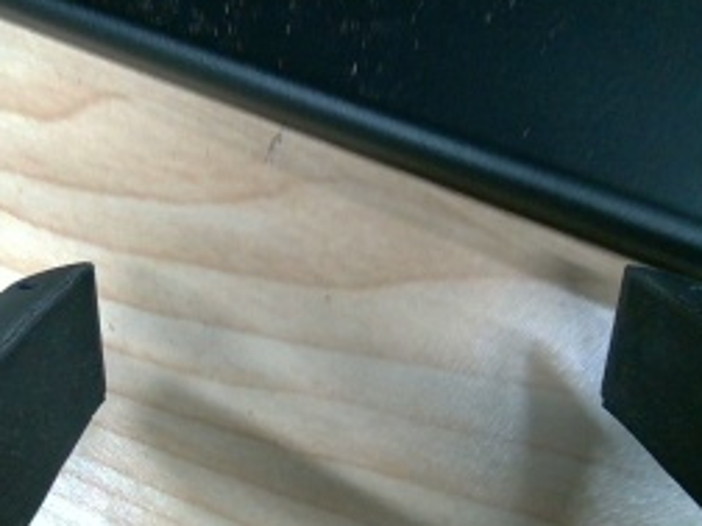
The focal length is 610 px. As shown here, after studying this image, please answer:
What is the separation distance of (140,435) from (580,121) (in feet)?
0.383

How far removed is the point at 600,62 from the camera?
0.123 m

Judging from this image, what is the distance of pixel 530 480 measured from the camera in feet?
0.439

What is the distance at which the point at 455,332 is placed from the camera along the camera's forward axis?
13.4cm

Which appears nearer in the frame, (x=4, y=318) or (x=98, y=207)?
(x=4, y=318)

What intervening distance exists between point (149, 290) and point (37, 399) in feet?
0.220

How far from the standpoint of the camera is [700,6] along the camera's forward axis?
12.3cm

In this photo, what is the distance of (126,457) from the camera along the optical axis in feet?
0.452

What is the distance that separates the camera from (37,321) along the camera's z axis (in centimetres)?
7.3

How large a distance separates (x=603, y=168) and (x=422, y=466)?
72 mm

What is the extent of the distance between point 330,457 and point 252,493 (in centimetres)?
1.9

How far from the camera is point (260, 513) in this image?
5.31 inches

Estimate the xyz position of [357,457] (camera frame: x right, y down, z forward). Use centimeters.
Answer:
(0.1, 4.3, 13.5)

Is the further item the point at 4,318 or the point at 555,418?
the point at 555,418

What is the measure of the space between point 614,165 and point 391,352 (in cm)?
5.9

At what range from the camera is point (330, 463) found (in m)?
0.135

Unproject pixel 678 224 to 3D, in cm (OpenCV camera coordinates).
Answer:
(5.3, -0.6, 10.2)

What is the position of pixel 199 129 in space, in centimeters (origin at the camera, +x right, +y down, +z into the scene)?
(-3.5, -3.1, 13.7)

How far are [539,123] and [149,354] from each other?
0.099 m

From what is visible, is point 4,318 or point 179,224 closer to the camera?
point 4,318

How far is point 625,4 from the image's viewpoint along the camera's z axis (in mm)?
124
